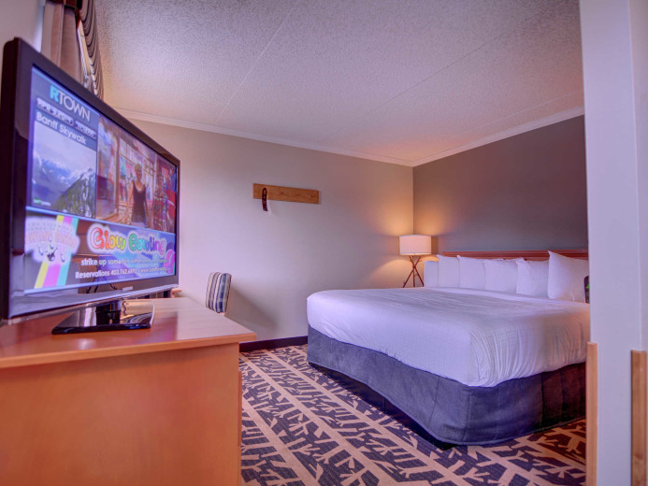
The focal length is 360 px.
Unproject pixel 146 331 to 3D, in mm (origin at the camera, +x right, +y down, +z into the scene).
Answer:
(-499, 249, 1043)

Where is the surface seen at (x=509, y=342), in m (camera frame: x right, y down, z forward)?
(1.05, 0.56, 2.02)

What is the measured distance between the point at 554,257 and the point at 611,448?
2304 mm

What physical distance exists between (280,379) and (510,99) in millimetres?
3397

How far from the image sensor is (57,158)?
0.89 m

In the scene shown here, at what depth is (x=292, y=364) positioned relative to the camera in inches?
149

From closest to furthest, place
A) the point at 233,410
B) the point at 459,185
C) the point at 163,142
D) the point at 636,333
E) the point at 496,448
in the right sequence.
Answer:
1. the point at 233,410
2. the point at 636,333
3. the point at 496,448
4. the point at 163,142
5. the point at 459,185

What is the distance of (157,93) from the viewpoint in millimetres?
3460

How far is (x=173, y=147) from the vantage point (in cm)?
410

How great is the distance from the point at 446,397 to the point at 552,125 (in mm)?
3276

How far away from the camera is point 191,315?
4.38 feet

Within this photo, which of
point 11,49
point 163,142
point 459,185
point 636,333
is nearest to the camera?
point 11,49

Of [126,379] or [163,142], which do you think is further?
[163,142]

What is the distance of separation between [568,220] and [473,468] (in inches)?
112

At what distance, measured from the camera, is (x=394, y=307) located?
9.03 ft

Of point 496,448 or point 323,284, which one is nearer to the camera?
point 496,448

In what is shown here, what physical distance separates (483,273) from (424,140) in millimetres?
1848

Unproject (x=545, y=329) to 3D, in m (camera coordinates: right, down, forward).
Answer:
(1.35, 0.53, 2.18)

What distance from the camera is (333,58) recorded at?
9.12ft

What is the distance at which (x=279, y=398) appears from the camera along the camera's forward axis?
2.85 m

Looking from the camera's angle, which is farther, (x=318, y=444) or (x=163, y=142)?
(x=163, y=142)

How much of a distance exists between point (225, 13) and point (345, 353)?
2.62 meters

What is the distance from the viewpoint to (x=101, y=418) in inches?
33.0
